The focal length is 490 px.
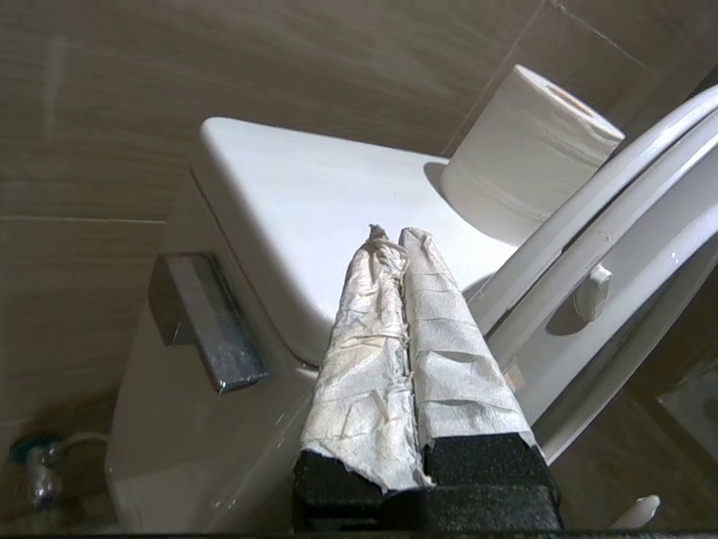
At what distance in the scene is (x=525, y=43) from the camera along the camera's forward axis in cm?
53.2

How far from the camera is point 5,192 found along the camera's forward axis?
0.360 m

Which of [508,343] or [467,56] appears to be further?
[467,56]

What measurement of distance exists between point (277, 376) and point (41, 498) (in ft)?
1.975

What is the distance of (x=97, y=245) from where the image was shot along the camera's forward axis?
1.470 feet

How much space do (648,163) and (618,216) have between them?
0.027 meters

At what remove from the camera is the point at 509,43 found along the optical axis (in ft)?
1.703

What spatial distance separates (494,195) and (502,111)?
0.057 m

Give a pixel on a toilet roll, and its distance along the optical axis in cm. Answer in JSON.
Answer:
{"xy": [527, 150], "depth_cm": 32.3}

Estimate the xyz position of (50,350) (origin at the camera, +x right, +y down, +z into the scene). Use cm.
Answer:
(-33.8, 8.9, 51.8)

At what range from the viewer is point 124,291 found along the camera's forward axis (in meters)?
0.510

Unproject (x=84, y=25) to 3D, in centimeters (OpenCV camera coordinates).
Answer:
(-17.5, -15.5, 30.4)

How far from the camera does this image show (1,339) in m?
0.467

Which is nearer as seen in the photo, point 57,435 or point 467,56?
point 467,56

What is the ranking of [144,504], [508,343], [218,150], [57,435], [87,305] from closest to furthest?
1. [508,343]
2. [218,150]
3. [144,504]
4. [87,305]
5. [57,435]

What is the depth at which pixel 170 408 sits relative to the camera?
321 millimetres

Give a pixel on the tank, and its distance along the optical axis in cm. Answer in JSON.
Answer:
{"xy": [287, 186], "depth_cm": 27.0}

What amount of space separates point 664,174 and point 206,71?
321mm

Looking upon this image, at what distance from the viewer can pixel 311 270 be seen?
22.1 cm
